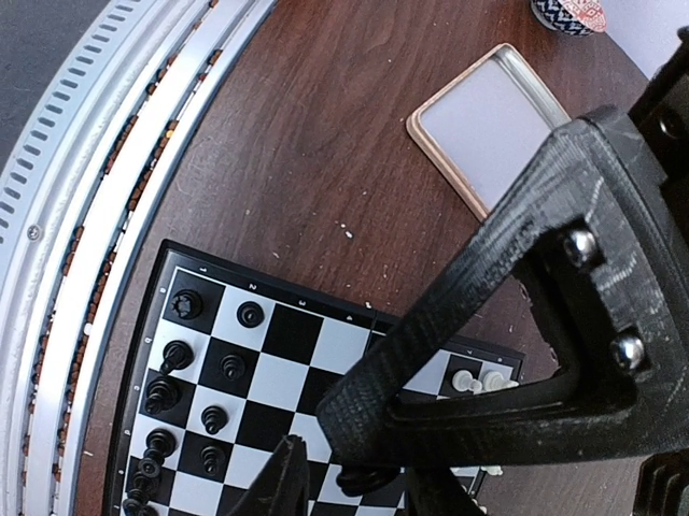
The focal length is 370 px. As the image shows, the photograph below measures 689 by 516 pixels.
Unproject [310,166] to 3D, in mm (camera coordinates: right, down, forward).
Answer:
(-27, -61, 246)

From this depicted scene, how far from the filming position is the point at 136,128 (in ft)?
0.692

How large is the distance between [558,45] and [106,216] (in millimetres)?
497

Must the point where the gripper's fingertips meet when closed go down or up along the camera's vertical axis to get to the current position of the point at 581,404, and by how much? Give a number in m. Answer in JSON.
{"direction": "up", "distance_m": 0.025}

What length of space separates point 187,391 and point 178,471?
57 millimetres

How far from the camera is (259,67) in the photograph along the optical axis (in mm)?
240

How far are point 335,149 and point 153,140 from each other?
0.128 metres

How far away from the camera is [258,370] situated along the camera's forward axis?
209 mm

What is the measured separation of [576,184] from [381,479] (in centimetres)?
7.2

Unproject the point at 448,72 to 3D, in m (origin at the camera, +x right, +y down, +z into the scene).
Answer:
(0.087, -0.162, 0.288)

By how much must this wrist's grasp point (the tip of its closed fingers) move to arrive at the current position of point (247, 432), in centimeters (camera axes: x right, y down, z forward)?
(-6.5, 5.5, 11.1)

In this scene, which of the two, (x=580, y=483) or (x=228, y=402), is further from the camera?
(x=580, y=483)

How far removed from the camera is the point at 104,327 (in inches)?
7.76

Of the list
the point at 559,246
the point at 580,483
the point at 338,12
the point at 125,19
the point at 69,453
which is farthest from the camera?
the point at 580,483

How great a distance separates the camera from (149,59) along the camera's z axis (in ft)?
0.699

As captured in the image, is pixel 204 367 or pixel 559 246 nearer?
pixel 559 246

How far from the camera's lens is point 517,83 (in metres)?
0.312

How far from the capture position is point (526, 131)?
30.9cm

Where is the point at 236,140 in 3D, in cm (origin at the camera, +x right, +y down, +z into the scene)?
(-7.7, -7.8, 23.2)

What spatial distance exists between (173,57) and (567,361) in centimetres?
29.0

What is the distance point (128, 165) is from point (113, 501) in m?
0.229

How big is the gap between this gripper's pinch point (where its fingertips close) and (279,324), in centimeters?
13.2

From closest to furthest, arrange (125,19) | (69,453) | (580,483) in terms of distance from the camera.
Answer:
(69,453)
(125,19)
(580,483)

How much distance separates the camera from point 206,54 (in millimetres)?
228

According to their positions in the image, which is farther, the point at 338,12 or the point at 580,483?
the point at 580,483

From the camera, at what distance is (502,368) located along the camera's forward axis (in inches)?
10.27

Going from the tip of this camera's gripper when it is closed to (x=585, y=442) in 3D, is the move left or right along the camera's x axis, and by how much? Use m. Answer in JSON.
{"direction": "right", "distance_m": 0.040}
